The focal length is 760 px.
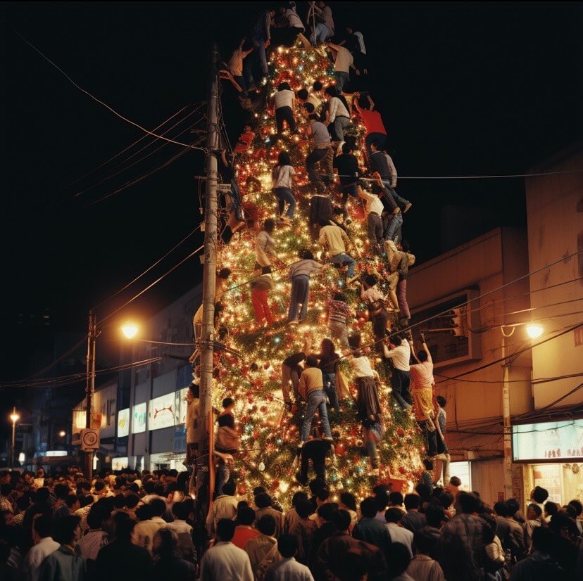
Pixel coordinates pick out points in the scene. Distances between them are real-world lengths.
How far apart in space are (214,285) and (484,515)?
7.57 metres

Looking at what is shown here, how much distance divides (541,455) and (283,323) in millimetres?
10490

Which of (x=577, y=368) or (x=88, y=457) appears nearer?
(x=577, y=368)

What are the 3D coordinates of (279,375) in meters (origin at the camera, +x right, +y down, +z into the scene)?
(-0.24, 1.80, 15.91)

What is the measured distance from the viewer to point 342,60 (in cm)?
1878

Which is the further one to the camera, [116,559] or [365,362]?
[365,362]

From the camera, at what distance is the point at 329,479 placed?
14.9 m

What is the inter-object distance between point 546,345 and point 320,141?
33.8ft

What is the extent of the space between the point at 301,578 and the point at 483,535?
2330mm

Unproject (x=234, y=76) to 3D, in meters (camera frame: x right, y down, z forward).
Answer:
(-1.40, -5.22, 18.42)

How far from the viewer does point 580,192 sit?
21.5 m

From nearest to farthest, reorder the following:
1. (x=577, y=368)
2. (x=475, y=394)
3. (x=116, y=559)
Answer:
(x=116, y=559) → (x=577, y=368) → (x=475, y=394)

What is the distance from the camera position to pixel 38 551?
7.79 m

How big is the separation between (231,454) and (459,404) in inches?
579

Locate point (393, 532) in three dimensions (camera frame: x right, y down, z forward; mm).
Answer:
(1255, 2963, 9266)

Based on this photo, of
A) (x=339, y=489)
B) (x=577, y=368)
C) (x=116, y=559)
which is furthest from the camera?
(x=577, y=368)

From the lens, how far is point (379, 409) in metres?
15.1

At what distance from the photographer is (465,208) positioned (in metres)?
30.8

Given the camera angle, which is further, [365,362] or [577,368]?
[577,368]

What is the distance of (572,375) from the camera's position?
841 inches

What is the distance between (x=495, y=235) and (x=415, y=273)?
545 centimetres

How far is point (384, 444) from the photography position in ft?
51.3

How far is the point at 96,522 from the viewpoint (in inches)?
389
